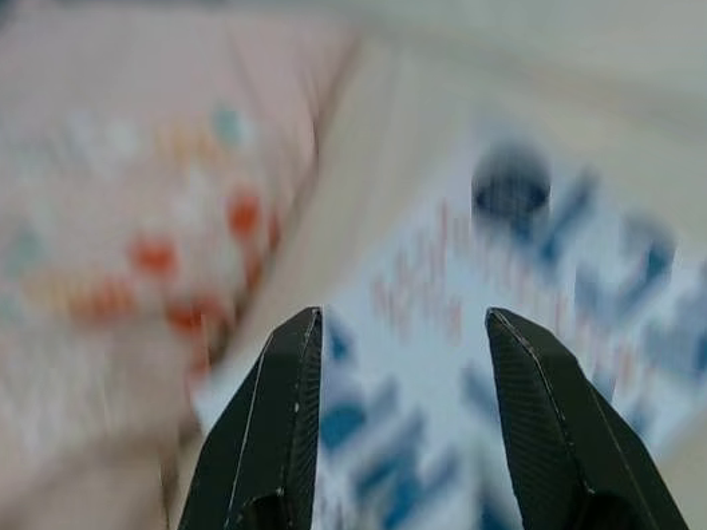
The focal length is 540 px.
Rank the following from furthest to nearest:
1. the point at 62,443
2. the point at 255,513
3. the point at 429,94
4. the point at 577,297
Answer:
1. the point at 429,94
2. the point at 62,443
3. the point at 577,297
4. the point at 255,513

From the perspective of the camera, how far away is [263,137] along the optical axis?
1.401ft

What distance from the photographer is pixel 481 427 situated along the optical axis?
0.697 ft

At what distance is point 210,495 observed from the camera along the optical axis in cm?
6.7

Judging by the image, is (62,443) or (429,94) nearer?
(62,443)

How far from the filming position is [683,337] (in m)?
0.204

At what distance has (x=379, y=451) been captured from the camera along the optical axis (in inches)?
8.72

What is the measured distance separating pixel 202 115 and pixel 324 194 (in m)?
0.113

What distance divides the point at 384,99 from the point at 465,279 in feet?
0.941

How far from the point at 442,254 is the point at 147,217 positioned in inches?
7.62

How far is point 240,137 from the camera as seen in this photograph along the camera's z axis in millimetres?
417

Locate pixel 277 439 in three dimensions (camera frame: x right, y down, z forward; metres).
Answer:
(-0.010, 0.024, 0.074)

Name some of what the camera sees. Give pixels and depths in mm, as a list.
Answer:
- book cover (534, 288): 231 mm

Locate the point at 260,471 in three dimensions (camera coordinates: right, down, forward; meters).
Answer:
(-0.012, 0.026, 0.069)

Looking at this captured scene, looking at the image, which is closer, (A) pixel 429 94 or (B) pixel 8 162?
(B) pixel 8 162

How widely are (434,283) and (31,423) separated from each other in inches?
7.93

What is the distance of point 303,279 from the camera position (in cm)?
36.4

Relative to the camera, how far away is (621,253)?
0.223 metres
